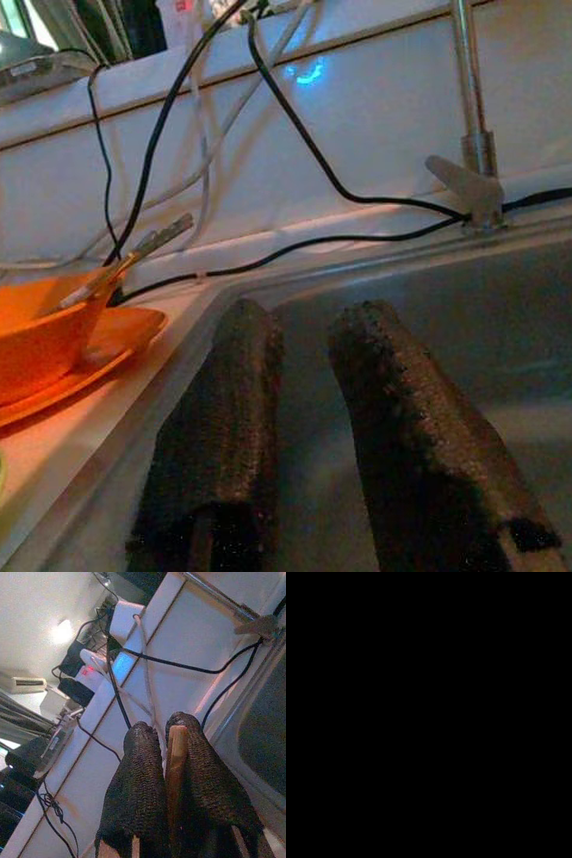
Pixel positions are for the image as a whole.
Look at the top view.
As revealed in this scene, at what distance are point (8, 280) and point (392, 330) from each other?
0.586 meters

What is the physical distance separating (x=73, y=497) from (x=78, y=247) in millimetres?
377

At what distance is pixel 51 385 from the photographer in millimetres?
333

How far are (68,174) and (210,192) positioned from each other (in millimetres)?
157

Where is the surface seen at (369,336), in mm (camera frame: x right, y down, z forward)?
(14, 9, 82)

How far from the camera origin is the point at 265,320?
97 millimetres

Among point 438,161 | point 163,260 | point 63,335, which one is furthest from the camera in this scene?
point 163,260

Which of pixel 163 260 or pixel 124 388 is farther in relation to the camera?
pixel 163 260

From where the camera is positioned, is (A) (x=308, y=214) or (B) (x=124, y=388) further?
(A) (x=308, y=214)

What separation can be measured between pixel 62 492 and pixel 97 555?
2.12 inches

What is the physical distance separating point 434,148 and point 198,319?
271mm

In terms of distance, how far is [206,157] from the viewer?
1.548ft

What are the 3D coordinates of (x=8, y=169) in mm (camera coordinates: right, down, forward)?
(-306, -129, 515)

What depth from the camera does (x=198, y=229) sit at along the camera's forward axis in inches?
20.14

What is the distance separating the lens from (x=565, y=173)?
459 millimetres

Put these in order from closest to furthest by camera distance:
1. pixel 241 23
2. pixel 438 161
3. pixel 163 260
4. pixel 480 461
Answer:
pixel 480 461 → pixel 438 161 → pixel 241 23 → pixel 163 260

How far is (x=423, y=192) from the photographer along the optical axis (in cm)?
47.0

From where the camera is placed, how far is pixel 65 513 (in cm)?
19.8

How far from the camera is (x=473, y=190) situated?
0.399 m

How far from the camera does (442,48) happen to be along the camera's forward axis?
1.396 ft

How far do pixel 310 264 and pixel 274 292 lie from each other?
0.062 m

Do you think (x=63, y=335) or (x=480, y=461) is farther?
(x=63, y=335)

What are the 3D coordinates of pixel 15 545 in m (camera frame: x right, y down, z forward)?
(-0.107, 0.102, 0.186)
